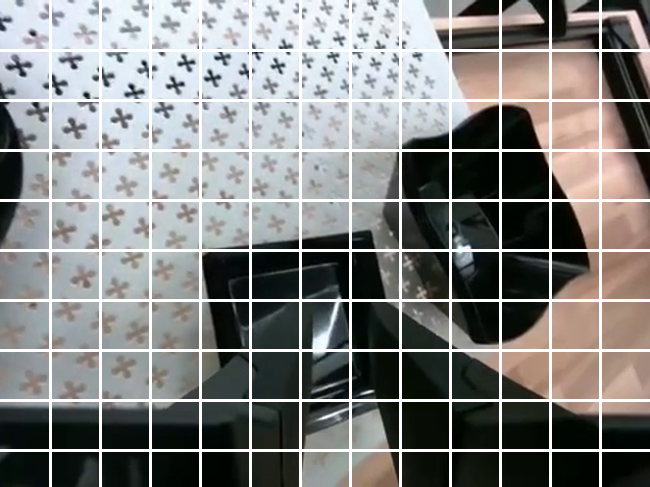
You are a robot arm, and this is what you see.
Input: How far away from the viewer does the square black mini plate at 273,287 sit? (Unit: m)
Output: Roughly 0.142 m
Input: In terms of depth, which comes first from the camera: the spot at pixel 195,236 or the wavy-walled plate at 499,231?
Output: The spot at pixel 195,236
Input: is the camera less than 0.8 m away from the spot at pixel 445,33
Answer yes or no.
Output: Yes
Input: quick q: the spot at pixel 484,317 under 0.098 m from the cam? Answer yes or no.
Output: No
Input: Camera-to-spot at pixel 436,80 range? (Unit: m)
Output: Roughly 0.242 m
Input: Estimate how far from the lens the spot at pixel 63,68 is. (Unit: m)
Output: Roughly 0.145 m
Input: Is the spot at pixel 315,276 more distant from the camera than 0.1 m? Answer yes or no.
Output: Yes
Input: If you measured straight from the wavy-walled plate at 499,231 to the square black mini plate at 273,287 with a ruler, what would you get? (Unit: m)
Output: Roughly 0.135 m
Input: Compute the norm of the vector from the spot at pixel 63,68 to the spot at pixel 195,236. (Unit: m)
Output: Roughly 0.072 m
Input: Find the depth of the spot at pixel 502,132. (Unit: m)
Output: Roughly 0.208 m
